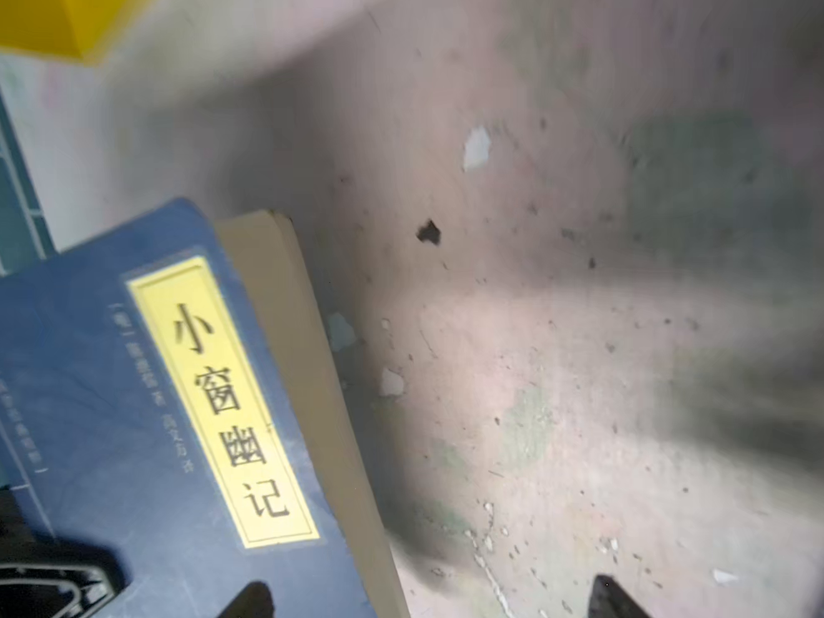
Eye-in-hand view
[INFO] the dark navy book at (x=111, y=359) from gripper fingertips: 11.5 centimetres
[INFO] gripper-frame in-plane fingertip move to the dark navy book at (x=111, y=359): 9.8 centimetres left, 2.7 centimetres up
